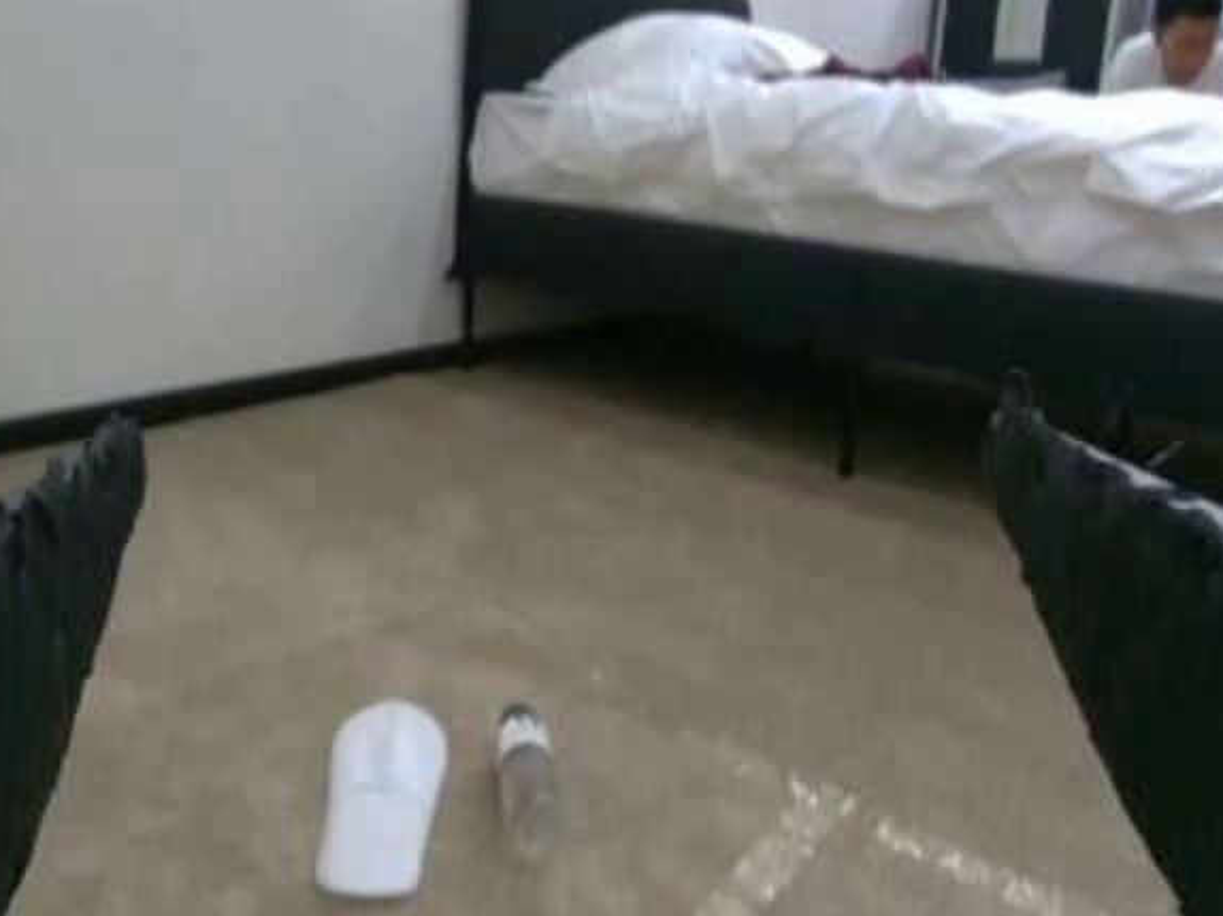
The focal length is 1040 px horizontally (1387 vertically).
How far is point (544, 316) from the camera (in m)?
2.97
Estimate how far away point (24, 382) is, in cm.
176.5
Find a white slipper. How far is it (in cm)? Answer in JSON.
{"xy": [390, 753], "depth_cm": 100.6}
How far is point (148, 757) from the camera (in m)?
1.00
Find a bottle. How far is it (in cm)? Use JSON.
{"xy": [525, 763], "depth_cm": 94.2}
